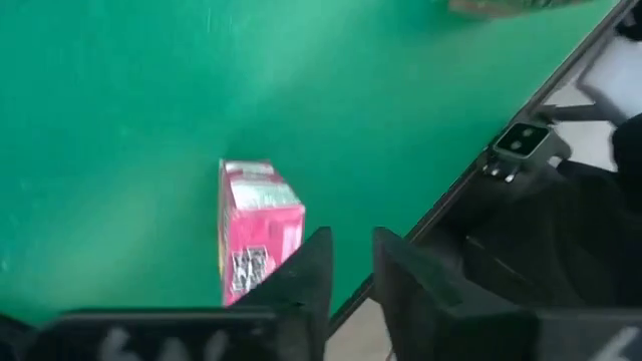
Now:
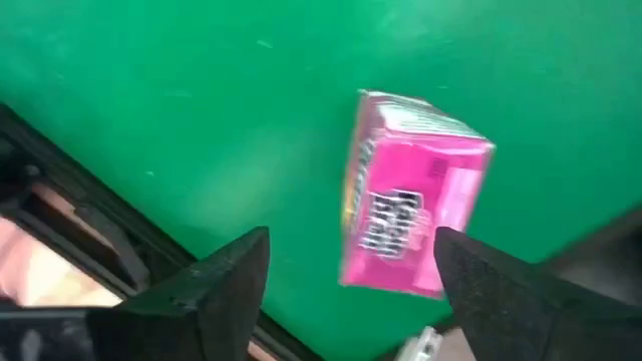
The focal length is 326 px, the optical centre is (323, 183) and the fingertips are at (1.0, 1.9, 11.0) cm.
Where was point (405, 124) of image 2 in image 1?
[249, 201]
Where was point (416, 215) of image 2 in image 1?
[265, 264]
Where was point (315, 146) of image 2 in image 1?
[185, 209]
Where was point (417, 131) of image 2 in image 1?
[256, 208]
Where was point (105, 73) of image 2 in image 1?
out of view
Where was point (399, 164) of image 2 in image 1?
[247, 232]
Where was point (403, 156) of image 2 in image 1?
[249, 226]
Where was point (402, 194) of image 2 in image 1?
[253, 252]
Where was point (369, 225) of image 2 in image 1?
[234, 277]
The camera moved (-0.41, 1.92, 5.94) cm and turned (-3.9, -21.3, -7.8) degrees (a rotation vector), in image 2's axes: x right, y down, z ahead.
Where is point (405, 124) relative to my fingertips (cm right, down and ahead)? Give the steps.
In image 1: (249, 201)
Lens distortion: small
Corrected for the turn = (249, 201) rotated by (3.9, 21.3, 7.8) degrees = (371, 177)
Shift in y = 177 − 124 = 53 px
Pixels from centre = 177 − 183 = -6 px
Depth = (focal length × move down − pixels from centre × move ahead) / shift = (326 × 1.92 − (-6) × 5.94) / 53 = (625.92 − (-35.64)) / 53 = 661.56 / 53 = 12.5 cm
Right of the camera = (x − centre x) × depth / focal length = (405 − 323) × 12.5 / 326 = 3.1 cm
Down from the camera = (y − centre y) × depth / focal length = (124 − 183) × 12.5 / 326 = -2.3 cm
Offset = (right, down, depth) − fingertips = (3.1, -2.3, 12.5) − (1.0, 1.9, 11.0) = (2.1, -4.2, 1.5) cm
Would closing now pinch that exact spot? no
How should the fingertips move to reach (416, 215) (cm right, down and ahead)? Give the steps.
In image 1: (265, 264)
Lens distortion: small
Corrected for the turn = (265, 264) rotated by (3.9, 21.3, 7.8) degrees = (378, 240)
Shift in x = 378 − 416 = -38 px
Pixels from centre = 378 − 323 = 55 px
Depth = (focal length × move right − pixels from centre × move ahead) / shift = (326 × (-0.41) − 55 × 5.94) / (-38) = (-133.66 − 326.7) / (-38) = -460.36 / (-38) = 12.1 cm
Right of the camera = (x − centre x) × depth / focal length = (416 − 323) × 12.1 / 326 = 3.5 cm
Down from the camera = (y − centre y) × depth / focal length = (215 − 183) × 12.1 / 326 = 1.2 cm
Offset = (right, down, depth) − fingertips = (3.5, 1.2, 12.1) − (1.0, 1.9, 11.0) = (2.5, -0.7, 1.1) cm
Would closing now pinch that exact spot? maybe
